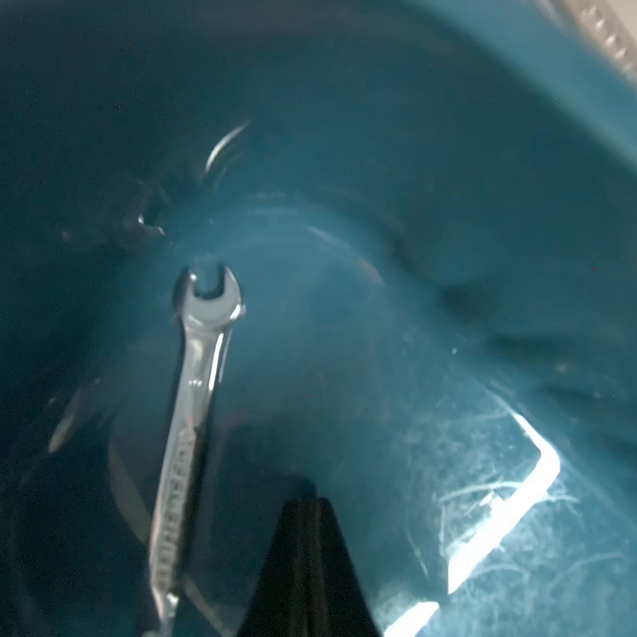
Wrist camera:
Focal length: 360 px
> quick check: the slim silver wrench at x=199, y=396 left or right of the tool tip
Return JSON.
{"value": "left"}
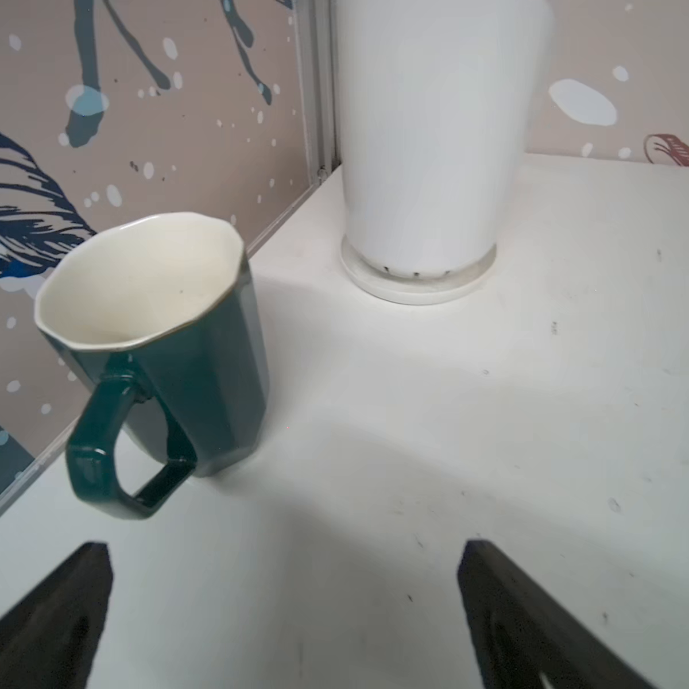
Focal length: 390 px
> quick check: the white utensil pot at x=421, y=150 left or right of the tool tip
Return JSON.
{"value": "right"}
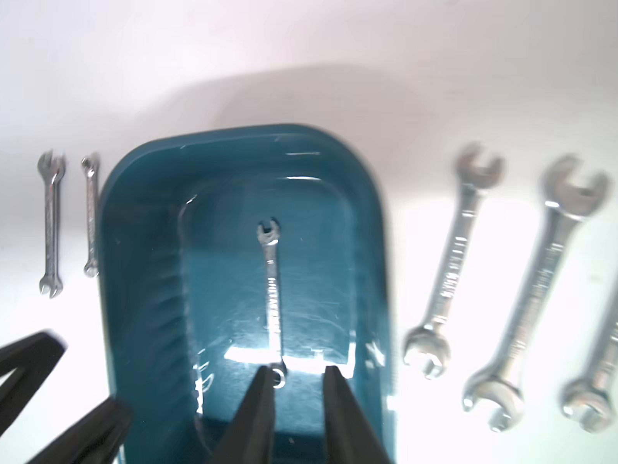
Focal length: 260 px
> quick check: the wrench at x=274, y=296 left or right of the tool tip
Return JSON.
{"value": "left"}
